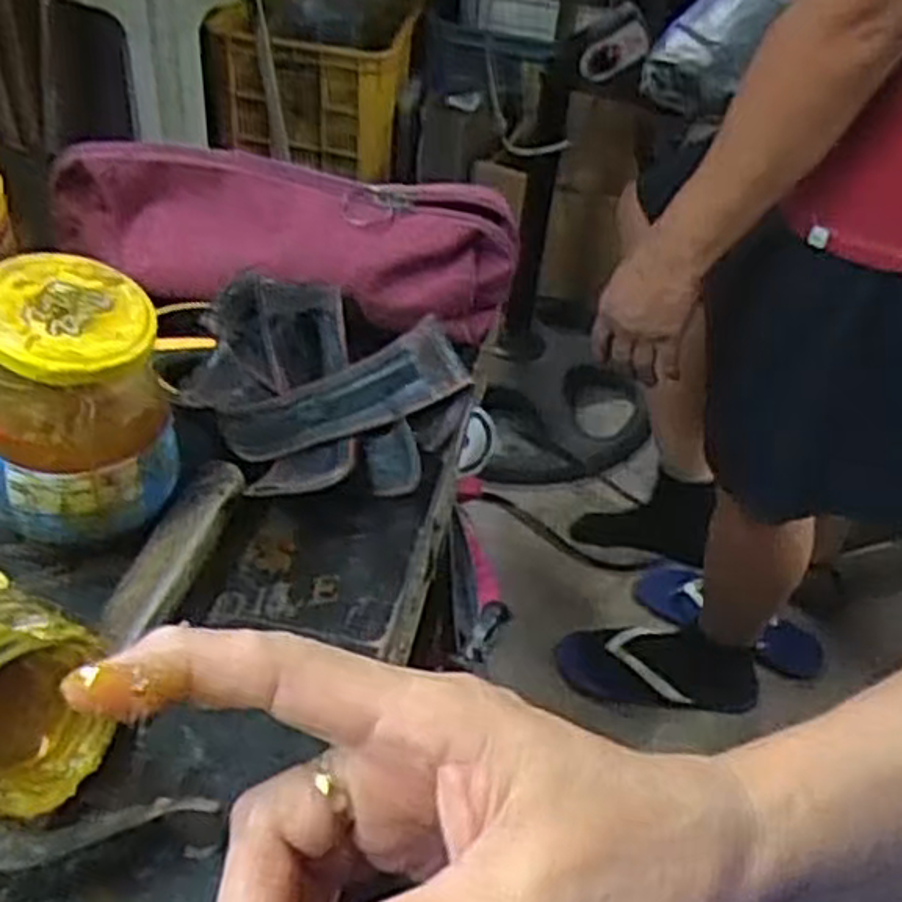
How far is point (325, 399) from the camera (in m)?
0.45
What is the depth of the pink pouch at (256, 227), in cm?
53.0
